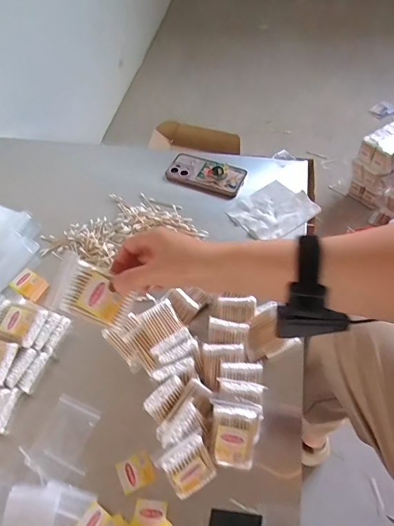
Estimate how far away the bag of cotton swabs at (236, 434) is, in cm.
51.0
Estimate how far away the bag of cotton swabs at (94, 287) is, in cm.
42.0
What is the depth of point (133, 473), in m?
0.516
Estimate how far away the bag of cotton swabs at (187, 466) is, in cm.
48.4
